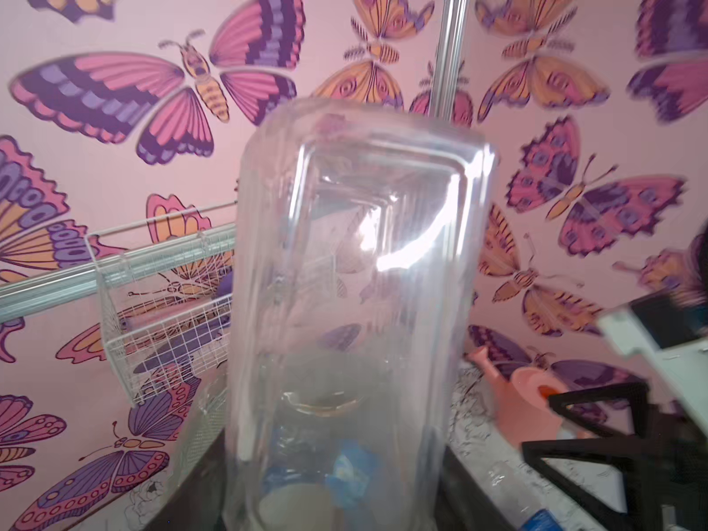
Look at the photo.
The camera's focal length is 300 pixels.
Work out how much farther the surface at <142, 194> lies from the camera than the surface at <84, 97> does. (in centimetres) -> 6.9
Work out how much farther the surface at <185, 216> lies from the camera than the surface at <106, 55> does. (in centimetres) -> 11.3
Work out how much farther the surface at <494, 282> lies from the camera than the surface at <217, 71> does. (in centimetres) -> 34.3
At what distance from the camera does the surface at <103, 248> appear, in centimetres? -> 36.3
